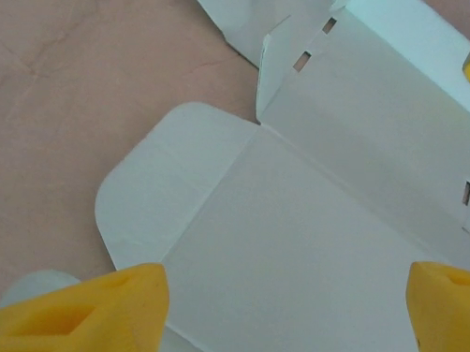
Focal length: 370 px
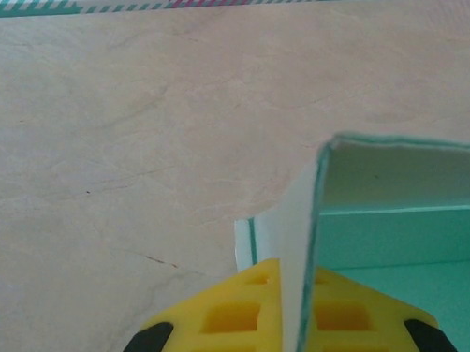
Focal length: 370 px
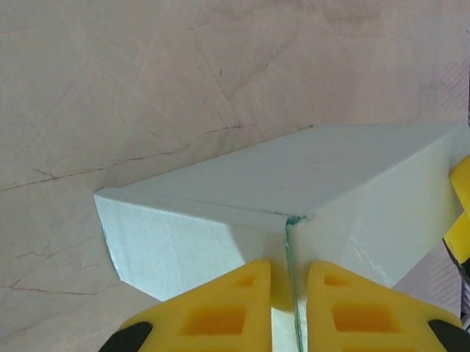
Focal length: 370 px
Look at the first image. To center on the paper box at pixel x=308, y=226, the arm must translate right.
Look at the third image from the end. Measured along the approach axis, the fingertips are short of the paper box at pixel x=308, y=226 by three inches.
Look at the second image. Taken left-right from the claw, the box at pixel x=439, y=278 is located three inches right.
